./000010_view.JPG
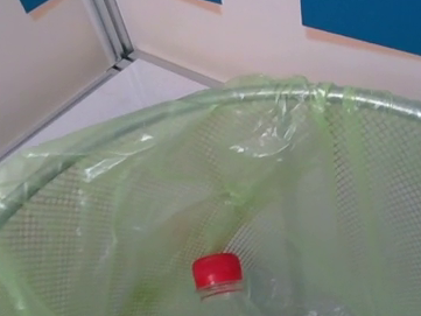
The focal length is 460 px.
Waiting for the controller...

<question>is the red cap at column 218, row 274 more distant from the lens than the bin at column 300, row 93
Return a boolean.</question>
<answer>true</answer>
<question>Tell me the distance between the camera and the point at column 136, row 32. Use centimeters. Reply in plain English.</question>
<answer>The camera sees the point at column 136, row 32 at a depth of 79 centimeters.</answer>
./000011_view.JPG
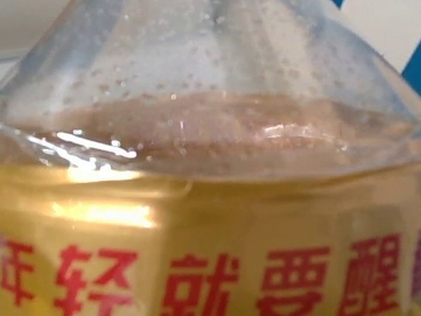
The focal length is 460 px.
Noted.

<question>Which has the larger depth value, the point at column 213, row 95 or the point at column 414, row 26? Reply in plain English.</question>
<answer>Of the pair the point at column 213, row 95 and the point at column 414, row 26, the one farther out is the point at column 414, row 26.</answer>
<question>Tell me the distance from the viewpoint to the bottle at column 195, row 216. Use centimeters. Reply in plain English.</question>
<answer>In this image, the depth of the bottle at column 195, row 216 is roughly 5 centimeters.</answer>
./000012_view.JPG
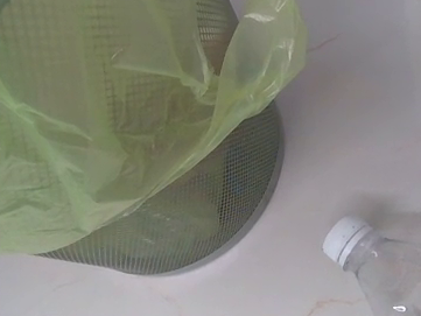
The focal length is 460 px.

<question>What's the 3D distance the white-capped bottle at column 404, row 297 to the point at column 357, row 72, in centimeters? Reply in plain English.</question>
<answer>In the real scene, the white-capped bottle at column 404, row 297 and the point at column 357, row 72 are separated by 19 centimeters, point to point.</answer>
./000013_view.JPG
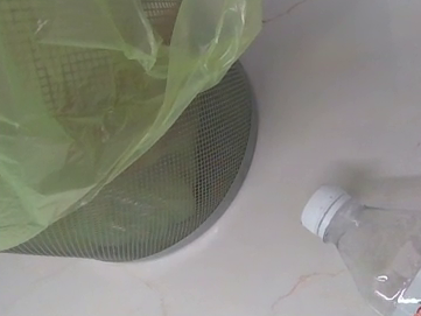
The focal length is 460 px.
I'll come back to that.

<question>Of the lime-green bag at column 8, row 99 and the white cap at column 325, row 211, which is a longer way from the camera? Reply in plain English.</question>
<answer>Of the lime-green bag at column 8, row 99 and the white cap at column 325, row 211, the more remote from the camera is the white cap.</answer>
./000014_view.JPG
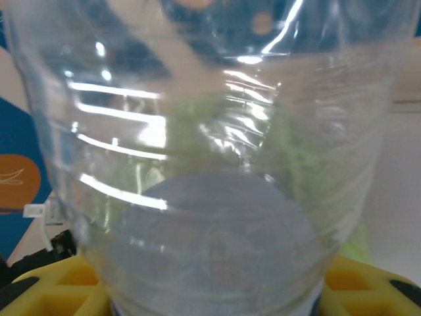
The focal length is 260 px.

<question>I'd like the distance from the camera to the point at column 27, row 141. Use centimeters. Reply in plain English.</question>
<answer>The distance from the camera to the point at column 27, row 141 comes out to 71 centimeters.</answer>
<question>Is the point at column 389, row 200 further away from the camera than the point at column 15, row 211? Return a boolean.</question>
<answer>false</answer>
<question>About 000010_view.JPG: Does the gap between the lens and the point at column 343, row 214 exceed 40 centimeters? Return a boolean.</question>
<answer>false</answer>
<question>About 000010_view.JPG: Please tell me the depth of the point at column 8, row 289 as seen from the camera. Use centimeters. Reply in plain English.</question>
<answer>The point at column 8, row 289 has a depth from the camera of 20 centimeters.</answer>
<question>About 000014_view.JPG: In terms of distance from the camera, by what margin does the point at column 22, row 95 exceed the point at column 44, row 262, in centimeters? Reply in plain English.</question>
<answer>Depth-wise, the point at column 22, row 95 exceeds the point at column 44, row 262 by 32 centimeters.</answer>
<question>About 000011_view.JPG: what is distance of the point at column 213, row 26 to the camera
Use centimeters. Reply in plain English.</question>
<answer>The depth of the point at column 213, row 26 is 7 centimeters.</answer>
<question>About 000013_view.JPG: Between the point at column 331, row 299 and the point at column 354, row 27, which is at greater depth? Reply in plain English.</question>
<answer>Between the point at column 331, row 299 and the point at column 354, row 27, the object deeper in the scene is the point at column 354, row 27.</answer>
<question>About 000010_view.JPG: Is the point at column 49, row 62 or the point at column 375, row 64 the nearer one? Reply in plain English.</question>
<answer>Between the point at column 49, row 62 and the point at column 375, row 64, the one that comes first in depth is the point at column 375, row 64.</answer>
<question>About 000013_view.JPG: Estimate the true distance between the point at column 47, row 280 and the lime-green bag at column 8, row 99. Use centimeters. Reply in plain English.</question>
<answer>The point at column 47, row 280 and the lime-green bag at column 8, row 99 sit about 30 centimeters from each other.</answer>
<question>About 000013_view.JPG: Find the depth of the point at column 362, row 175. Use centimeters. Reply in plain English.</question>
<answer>The point at column 362, row 175 lies at roughly 31 centimeters from the camera.</answer>
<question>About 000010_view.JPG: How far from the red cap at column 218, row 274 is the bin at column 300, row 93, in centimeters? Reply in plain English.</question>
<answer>The segment joining the bin at column 300, row 93 and the red cap at column 218, row 274 has a length of 14 centimeters.</answer>
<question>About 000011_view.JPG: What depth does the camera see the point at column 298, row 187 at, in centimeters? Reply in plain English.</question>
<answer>The distance from the camera to the point at column 298, row 187 is 5 centimeters.</answer>
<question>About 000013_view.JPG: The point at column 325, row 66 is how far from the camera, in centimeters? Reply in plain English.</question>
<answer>The camera is separated from the point at column 325, row 66 by 35 centimeters.</answer>
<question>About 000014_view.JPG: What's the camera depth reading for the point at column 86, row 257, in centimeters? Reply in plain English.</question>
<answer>Measured from the camera, the point at column 86, row 257 is 7 centimeters away.</answer>
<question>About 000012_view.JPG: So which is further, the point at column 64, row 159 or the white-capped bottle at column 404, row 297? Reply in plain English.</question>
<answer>Looking at the point at column 64, row 159 and the white-capped bottle at column 404, row 297, the one further back is the white-capped bottle at column 404, row 297.</answer>
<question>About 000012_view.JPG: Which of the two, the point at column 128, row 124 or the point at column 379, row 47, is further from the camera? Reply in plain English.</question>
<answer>Given the point at column 128, row 124 and the point at column 379, row 47, the farther one from the lens is the point at column 379, row 47.</answer>
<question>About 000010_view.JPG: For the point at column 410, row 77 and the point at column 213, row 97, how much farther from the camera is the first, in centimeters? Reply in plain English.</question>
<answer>Seen from the camera, the point at column 410, row 77 lies further off than the point at column 213, row 97 by about 25 centimeters.</answer>
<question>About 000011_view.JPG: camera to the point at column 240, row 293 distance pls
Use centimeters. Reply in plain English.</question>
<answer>The distance between the lens and the point at column 240, row 293 is 5 centimeters.</answer>
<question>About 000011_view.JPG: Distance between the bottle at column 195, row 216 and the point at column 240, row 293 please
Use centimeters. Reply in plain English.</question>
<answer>The actual distance between the bottle at column 195, row 216 and the point at column 240, row 293 is close to 1 centimeter.</answer>
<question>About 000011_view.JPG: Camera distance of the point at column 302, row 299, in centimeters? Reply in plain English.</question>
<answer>The estimated depth of the point at column 302, row 299 from the camera is 5 centimeters.</answer>
